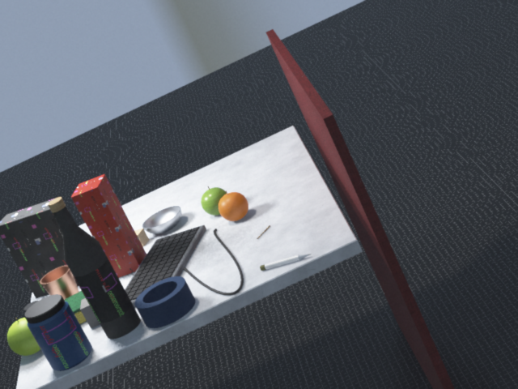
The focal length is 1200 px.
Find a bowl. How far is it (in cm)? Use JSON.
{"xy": [163, 220], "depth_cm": 287.2}
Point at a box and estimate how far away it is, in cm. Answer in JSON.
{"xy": [109, 224], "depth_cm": 263.3}
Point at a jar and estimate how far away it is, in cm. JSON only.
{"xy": [57, 332], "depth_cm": 232.0}
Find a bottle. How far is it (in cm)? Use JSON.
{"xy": [95, 275], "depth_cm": 233.8}
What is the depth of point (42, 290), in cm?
278.0
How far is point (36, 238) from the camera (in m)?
2.717
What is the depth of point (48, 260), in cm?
273.6
